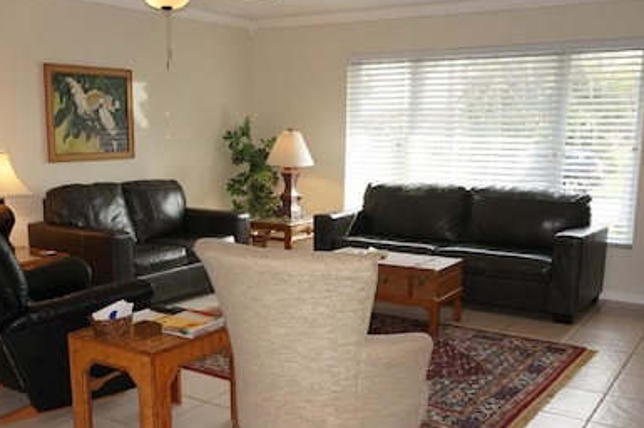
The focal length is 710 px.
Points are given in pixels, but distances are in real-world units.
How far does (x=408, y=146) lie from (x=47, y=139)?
324 centimetres

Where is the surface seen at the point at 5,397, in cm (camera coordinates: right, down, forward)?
(-166, 96, 360)

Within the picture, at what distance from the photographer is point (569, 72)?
6021 mm

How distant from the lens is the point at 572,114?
602 centimetres

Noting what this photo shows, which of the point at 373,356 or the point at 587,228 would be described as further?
the point at 587,228

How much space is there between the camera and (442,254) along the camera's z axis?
5525 mm

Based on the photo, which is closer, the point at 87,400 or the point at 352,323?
the point at 352,323

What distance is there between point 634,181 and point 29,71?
4784 mm

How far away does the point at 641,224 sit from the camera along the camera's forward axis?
5.80 metres

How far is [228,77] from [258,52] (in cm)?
48

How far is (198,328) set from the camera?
9.97 feet

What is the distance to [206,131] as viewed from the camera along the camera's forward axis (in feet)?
23.3

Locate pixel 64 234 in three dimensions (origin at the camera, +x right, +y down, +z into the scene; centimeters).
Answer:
(-186, 15, 507)

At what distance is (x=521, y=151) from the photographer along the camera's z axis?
20.6ft

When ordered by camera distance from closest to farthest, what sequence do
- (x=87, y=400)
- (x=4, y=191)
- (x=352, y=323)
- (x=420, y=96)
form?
(x=352, y=323) < (x=87, y=400) < (x=4, y=191) < (x=420, y=96)

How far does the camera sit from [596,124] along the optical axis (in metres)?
5.95

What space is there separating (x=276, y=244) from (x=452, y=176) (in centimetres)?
174

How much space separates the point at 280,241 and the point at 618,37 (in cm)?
324

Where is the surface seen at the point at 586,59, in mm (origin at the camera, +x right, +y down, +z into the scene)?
(2111, -1230, 5951)

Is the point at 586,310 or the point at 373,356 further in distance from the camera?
the point at 586,310

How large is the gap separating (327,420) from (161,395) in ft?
2.68

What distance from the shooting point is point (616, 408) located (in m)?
3.63

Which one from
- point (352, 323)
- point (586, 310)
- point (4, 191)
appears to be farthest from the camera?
point (586, 310)
